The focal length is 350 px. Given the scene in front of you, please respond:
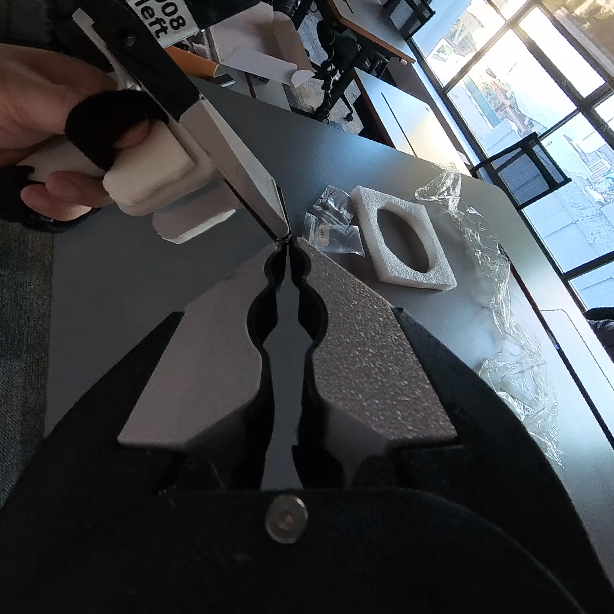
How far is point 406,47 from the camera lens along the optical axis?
2.473 m

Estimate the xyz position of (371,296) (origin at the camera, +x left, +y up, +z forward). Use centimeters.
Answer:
(-1.8, 0.4, 10.2)

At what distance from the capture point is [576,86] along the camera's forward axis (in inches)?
118.28

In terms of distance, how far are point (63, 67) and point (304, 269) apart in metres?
0.150

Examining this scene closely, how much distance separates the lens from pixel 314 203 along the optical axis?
1.155 feet

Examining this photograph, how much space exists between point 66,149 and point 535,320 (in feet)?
1.880

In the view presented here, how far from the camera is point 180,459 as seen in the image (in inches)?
2.53

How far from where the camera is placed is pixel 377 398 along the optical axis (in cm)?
7.5

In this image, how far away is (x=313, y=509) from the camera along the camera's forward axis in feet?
0.179

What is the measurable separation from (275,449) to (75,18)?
249mm

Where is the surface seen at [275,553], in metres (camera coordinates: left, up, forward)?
(0.004, -0.032, 0.050)

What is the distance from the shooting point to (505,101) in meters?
3.466

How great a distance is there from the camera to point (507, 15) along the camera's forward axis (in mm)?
3361

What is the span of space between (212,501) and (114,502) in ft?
0.055

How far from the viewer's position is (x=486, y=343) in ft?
1.366

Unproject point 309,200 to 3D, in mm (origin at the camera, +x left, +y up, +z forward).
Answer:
(-1, 110, 348)

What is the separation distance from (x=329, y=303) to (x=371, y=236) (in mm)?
282

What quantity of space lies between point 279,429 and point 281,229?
139mm
